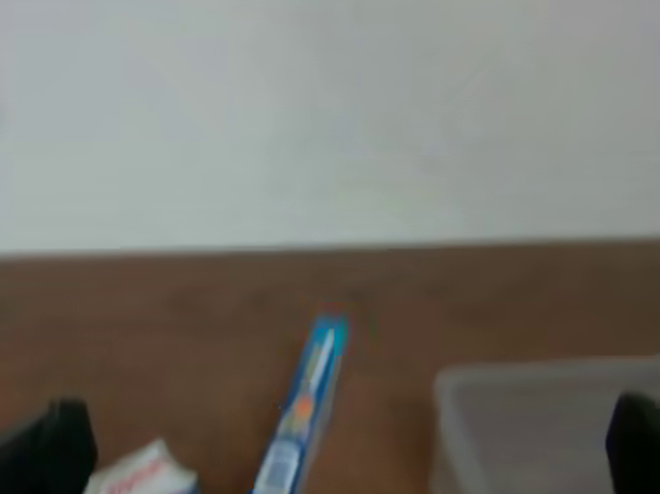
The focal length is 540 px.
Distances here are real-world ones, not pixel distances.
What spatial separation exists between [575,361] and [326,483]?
29.3 cm

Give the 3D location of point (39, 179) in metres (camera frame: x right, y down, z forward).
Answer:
(-0.301, -0.070, 0.562)

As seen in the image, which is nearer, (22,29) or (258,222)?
(22,29)

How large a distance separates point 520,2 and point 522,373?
39.1 cm

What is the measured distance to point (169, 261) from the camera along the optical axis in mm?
639

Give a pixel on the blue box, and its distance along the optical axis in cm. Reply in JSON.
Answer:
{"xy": [298, 426], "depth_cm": 33.2}

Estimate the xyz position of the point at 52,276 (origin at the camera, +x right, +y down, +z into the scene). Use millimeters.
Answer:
(-304, 32, 598)

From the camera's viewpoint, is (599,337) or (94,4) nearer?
(94,4)

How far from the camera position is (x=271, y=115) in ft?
1.874

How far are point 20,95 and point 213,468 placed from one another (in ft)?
1.265

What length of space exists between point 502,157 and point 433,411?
333 millimetres

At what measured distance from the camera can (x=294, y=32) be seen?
1.732ft

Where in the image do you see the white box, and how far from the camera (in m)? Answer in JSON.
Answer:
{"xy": [139, 484], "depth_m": 0.372}

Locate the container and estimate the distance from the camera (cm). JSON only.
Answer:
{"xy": [583, 428], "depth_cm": 45.4}

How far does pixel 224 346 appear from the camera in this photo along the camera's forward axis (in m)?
0.531

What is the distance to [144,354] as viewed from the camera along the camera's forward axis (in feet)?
1.686

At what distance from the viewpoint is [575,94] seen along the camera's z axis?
0.633 metres

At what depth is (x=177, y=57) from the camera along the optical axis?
51.9 centimetres

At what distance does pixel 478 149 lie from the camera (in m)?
0.647

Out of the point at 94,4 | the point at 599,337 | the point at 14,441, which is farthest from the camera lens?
the point at 599,337
